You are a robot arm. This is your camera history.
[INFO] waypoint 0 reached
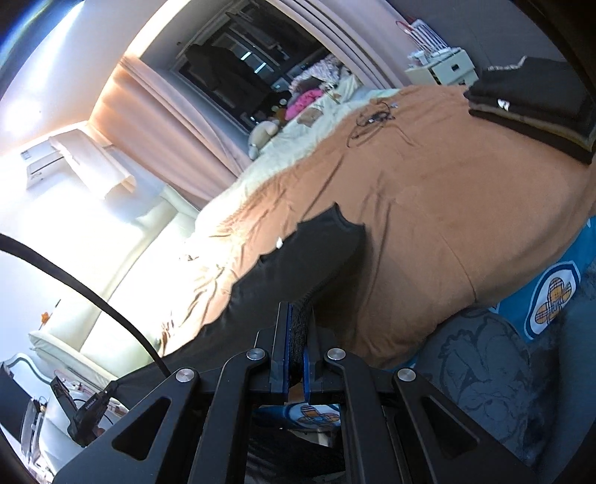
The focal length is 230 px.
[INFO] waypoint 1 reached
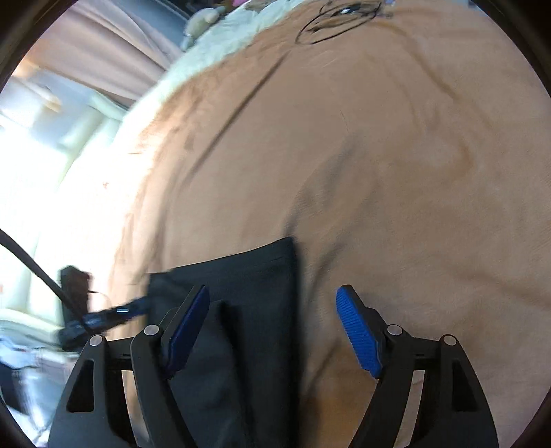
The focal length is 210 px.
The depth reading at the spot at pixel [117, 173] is 0.743 meters.
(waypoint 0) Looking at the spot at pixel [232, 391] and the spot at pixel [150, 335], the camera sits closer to the spot at pixel [232, 391].
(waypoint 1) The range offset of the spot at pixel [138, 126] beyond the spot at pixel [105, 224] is 0.094 meters.
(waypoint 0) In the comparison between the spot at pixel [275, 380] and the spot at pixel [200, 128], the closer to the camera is the spot at pixel [275, 380].
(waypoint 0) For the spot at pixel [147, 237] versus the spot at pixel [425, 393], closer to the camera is the spot at pixel [425, 393].
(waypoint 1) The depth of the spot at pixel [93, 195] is 0.745 meters.
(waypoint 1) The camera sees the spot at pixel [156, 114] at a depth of 0.663 meters.
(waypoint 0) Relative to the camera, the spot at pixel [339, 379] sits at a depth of 0.071 meters.
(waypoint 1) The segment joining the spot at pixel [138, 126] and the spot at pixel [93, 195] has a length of 0.378 meters.
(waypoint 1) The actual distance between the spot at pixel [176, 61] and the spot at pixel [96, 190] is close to 0.940 meters.
